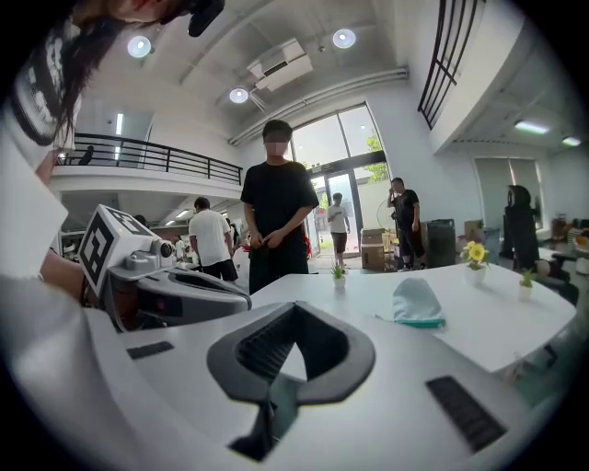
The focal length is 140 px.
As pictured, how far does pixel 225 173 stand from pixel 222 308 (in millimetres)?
5104

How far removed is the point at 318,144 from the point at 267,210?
3.77m

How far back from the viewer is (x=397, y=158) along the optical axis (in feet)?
8.44

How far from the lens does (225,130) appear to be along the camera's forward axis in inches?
152.45

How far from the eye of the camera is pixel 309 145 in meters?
3.81

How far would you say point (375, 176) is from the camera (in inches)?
124.16

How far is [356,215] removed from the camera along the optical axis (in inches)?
135.99

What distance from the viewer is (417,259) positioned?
213.6cm

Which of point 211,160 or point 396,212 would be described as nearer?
point 396,212

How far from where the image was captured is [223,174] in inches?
162.08

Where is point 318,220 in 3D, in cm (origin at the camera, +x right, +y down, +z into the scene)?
(71.1, -36.3, 405.0)

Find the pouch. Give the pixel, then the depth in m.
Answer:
(416, 302), 0.302 m

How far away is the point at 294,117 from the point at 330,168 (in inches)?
81.62

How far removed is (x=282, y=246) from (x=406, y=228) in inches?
89.58

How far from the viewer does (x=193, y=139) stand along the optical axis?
3.11 m

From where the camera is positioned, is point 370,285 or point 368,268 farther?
point 368,268

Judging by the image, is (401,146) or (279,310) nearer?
(279,310)

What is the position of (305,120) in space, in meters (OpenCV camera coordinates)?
(0.318, -3.495, 3.604)
